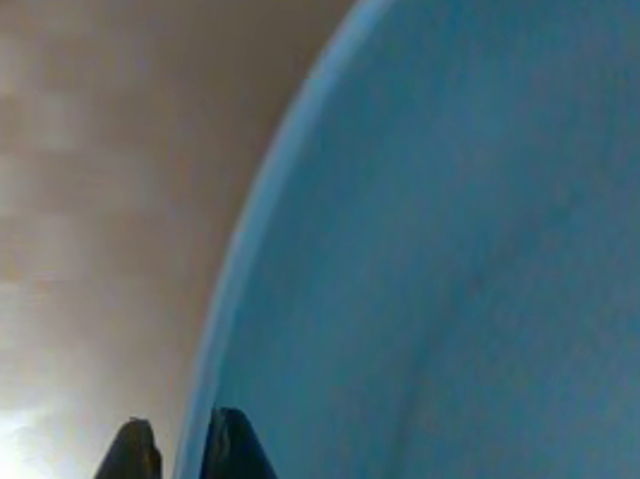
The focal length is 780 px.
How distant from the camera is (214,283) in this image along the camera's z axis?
151 millimetres

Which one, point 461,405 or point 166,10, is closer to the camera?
point 461,405

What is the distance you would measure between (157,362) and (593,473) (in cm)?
7.7

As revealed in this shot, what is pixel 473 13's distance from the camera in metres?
0.13

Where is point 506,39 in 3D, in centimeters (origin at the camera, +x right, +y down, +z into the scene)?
(2.9, -3.3, 13.3)

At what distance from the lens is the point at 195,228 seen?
0.15 meters

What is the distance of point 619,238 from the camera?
14.7 centimetres

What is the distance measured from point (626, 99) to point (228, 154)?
71mm

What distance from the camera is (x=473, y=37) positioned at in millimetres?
130

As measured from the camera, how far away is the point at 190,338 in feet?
0.49

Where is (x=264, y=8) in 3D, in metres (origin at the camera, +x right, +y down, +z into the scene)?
(-0.012, -0.048, 0.162)

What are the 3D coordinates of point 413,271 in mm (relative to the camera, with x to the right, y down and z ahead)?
(14, 5, 132)

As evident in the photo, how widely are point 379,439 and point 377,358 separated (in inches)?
0.51

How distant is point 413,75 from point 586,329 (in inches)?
2.10

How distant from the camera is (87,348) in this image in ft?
0.48

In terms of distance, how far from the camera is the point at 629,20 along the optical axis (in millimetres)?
141

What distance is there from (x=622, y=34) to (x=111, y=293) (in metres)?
0.10

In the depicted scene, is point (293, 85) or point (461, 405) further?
point (293, 85)

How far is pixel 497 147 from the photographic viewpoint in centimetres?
13.7

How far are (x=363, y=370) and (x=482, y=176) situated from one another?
1.49 inches

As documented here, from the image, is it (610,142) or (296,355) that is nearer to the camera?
(296,355)
